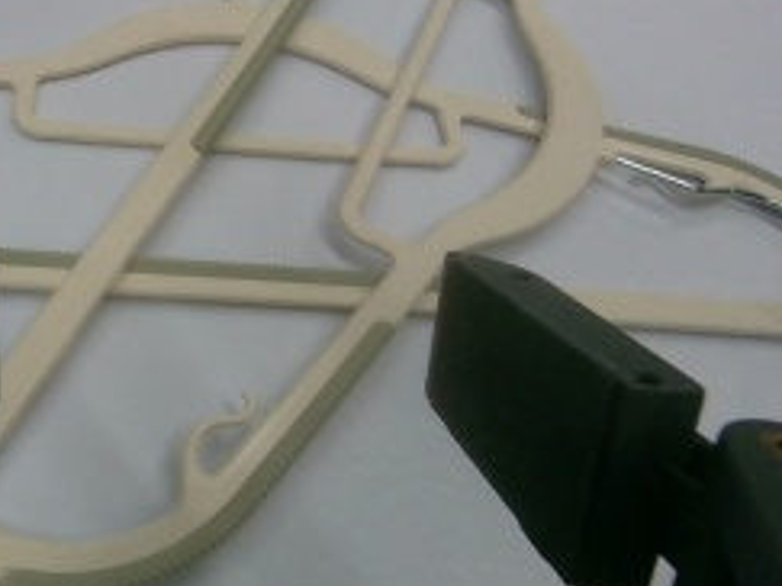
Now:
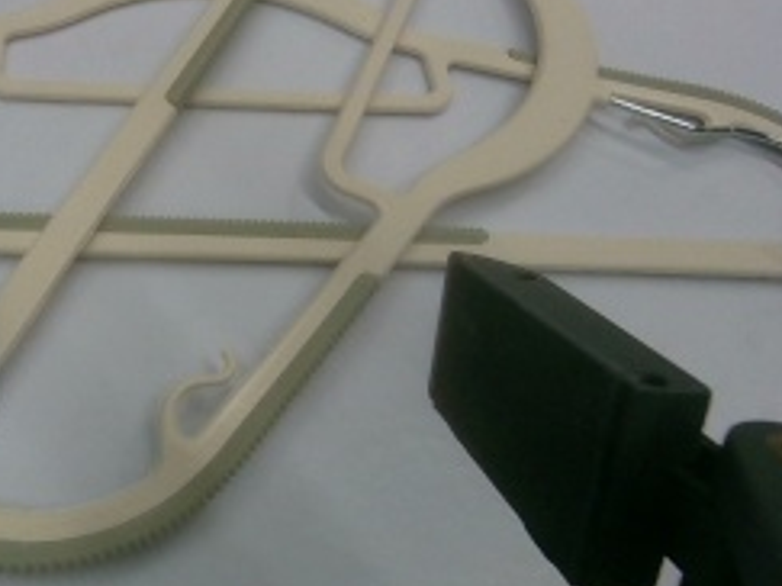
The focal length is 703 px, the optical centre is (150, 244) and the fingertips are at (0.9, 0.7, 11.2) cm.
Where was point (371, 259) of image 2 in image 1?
[386, 306]
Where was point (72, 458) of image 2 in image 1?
[97, 493]
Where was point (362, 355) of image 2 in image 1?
[376, 400]
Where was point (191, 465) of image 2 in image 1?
[212, 502]
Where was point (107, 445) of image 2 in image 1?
[131, 481]
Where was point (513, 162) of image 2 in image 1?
[522, 215]
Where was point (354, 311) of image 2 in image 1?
[370, 357]
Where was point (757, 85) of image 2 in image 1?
[757, 151]
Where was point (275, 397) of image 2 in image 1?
[293, 438]
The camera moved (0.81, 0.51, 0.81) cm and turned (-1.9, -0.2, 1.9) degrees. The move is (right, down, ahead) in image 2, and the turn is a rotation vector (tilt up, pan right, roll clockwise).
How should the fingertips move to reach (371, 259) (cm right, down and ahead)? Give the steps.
Match in image 1: (386, 306)
Lens distortion: small
Without the rotation = (386, 306) rotated by (1.9, 0.2, -1.9) degrees = (390, 275)
Disparity in x = 390 - 371 = 19 px
Pixels from centre = 390 - 150 = 240 px
Depth = (focal length · move right - pixels from centre · move ahead) / disparity = (703 · 0.81 - 240 · 0.81) / 19 = (569.43 - 194.4) / 19 = 375.03 / 19 = 19.7 cm
Right of the camera = (x - centre x) · depth / focal length = (371 - 150) · 19.7 / 703 = 6.2 cm
Down from the camera = (y - centre y) · depth / focal length = (259 - 244) · 19.7 / 703 = 0.4 cm
From the fingertips = (right, down, depth) - fingertips = (6.2, 0.4, 19.7) - (0.9, 0.7, 11.2) = (5.3, -0.3, 8.5) cm
If I closed now, would that point be between the fingertips? no
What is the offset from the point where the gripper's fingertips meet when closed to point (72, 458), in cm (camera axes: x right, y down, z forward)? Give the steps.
Match in image 1: (97, 493)
Lens distortion: small
Without the rotation = (97, 493) rotated by (1.9, 0.2, -1.9) degrees = (108, 469)
Disparity in x = 108 - 72 = 36 px
Pixels from centre = 108 - 150 = -42 px
Depth = (focal length · move right - pixels from centre · move ahead) / disparity = (703 · 0.81 - (-42) · 0.81) / 36 = (569.43 - (-34.02)) / 36 = 603.45 / 36 = 16.8 cm
Right of the camera = (x - centre x) · depth / focal length = (72 - 150) · 16.8 / 703 = -1.9 cm
Down from the camera = (y - centre y) · depth / focal length = (458 - 244) · 16.8 / 703 = 5.1 cm
From the fingertips = (right, down, depth) - fingertips = (-1.9, 5.1, 16.8) - (0.9, 0.7, 11.2) = (-2.8, 4.4, 5.6) cm
If I closed now, would that point be between the fingertips? no
